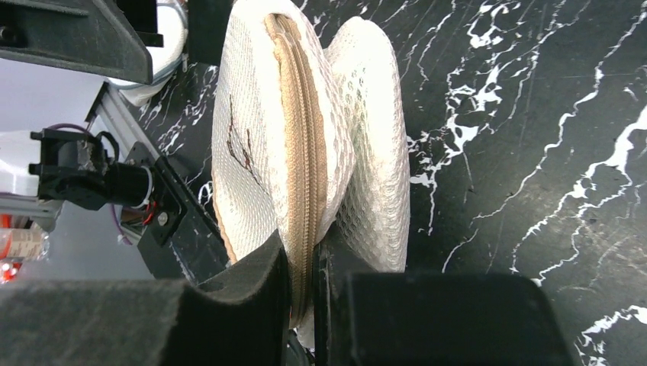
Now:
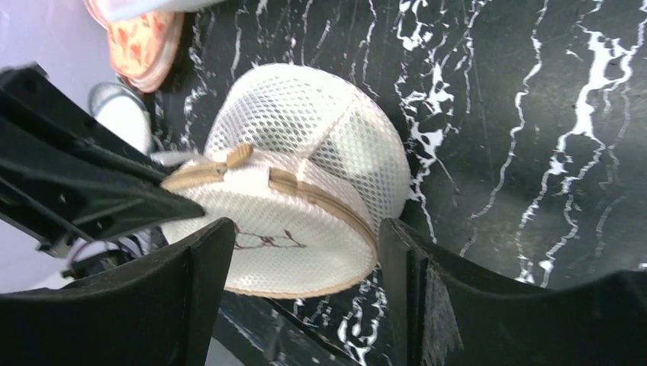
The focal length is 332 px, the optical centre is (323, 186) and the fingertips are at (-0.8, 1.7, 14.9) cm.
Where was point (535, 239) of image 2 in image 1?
[532, 255]
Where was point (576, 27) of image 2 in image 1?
[641, 69]
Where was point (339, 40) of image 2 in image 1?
[410, 21]
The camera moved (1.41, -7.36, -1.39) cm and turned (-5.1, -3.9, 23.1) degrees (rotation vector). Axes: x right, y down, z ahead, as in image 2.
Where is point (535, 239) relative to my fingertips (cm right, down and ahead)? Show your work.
In image 1: (532, 255)
Lens distortion: small
Without the rotation = (532, 255) rotated by (5.1, 3.9, -23.1) degrees = (569, 132)
Parallax in y = 132 − 239 = -107 px
Pixels from centre = 132 − 186 = -54 px
Depth = (focal length × move down − pixels from centre × move ahead) / parallax = (332 × (-7.36) − (-54) × (-1.39)) / (-107) = (-2443.52 − 75.06) / (-107) = -2518.58 / (-107) = 23.5 cm
Right of the camera = (x − centre x) × depth / focal length = (535 − 323) × 23.5 / 332 = 15.0 cm
Down from the camera = (y − centre y) × depth / focal length = (239 − 186) × 23.5 / 332 = 3.8 cm
From the fingertips = (right, down, depth) − fingertips = (15.0, 3.8, 23.5) − (-0.8, 1.7, 14.9) = (15.8, 2.1, 8.6) cm
Would the fingertips close on that exact spot? no
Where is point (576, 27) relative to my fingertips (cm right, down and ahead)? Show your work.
In image 1: (641, 69)
Lens distortion: small
Without the rotation = (641, 69) rotated by (5.1, 3.9, -23.1) degrees = (618, -111)
Parallax in y = -111 − 27 = -138 px
Pixels from centre = -111 − 186 = -297 px
Depth = (focal length × move down − pixels from centre × move ahead) / parallax = (332 × (-7.36) − (-297) × (-1.39)) / (-138) = (-2443.52 − 412.83) / (-138) = -2856.35 / (-138) = 20.7 cm
Right of the camera ≈ 16.0 cm
Down from the camera ≈ -10.1 cm
From the fingertips = (right, down, depth) − fingertips = (16.0, -10.1, 20.7) − (-0.8, 1.7, 14.9) = (16.8, -11.8, 5.8) cm
Would the fingertips close on that exact spot? no
